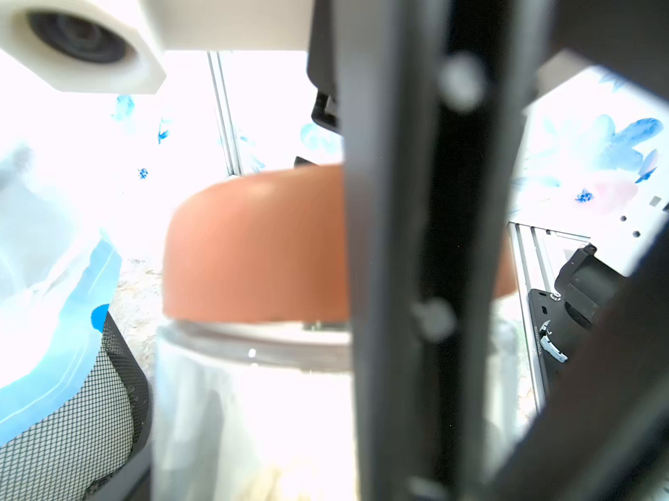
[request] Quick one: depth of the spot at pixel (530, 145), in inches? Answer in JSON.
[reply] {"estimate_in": 21.0}
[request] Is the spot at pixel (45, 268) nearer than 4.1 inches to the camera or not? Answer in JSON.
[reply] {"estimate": false}
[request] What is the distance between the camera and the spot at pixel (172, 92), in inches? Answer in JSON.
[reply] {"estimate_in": 23.8}
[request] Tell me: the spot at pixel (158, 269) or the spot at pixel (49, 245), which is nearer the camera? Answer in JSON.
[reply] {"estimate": "spot at pixel (49, 245)"}
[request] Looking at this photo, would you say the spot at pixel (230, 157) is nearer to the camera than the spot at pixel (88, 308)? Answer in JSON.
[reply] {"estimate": false}
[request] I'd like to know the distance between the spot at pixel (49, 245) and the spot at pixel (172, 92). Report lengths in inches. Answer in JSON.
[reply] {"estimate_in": 22.6}
